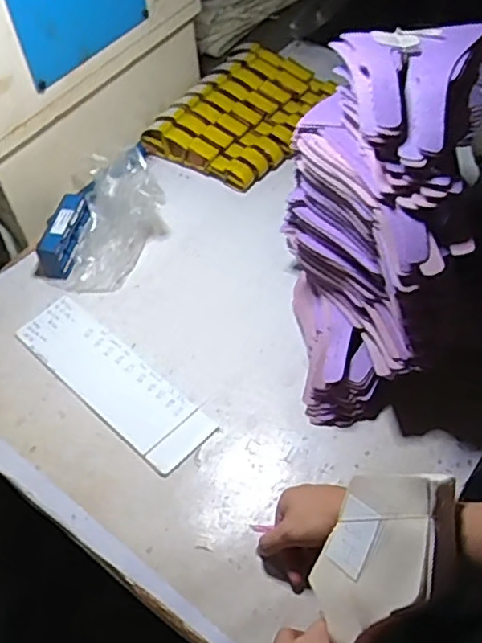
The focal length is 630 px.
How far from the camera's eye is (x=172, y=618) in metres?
0.644

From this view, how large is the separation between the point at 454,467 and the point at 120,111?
2.366 ft

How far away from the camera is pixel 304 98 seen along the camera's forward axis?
1121mm

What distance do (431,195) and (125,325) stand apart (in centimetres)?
46.7

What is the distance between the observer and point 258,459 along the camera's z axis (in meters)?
0.748

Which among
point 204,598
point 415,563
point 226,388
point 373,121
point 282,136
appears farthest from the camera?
point 282,136

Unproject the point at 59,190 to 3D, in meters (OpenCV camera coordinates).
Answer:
(-0.291, -0.210, 1.015)

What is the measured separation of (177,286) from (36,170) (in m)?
0.291

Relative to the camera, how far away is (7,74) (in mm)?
842

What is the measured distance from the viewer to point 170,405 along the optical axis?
2.631 ft

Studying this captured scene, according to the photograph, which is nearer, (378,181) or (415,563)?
(415,563)

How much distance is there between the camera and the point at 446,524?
49.4cm

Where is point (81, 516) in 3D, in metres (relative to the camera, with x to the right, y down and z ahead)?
(-0.184, 0.225, 0.717)

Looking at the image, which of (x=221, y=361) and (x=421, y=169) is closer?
(x=421, y=169)

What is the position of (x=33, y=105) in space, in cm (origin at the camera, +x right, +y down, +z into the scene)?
(-29.0, -30.1, 88.9)

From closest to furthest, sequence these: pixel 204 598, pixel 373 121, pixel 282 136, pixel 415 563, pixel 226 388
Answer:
pixel 415 563 → pixel 373 121 → pixel 204 598 → pixel 226 388 → pixel 282 136

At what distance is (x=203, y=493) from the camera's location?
73.1cm

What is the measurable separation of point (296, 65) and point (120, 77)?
338 mm

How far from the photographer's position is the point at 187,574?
67.0 cm

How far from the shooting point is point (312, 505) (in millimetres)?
651

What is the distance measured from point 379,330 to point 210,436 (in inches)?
9.57

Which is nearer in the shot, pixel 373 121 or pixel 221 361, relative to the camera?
pixel 373 121

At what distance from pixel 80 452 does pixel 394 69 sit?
0.554 metres
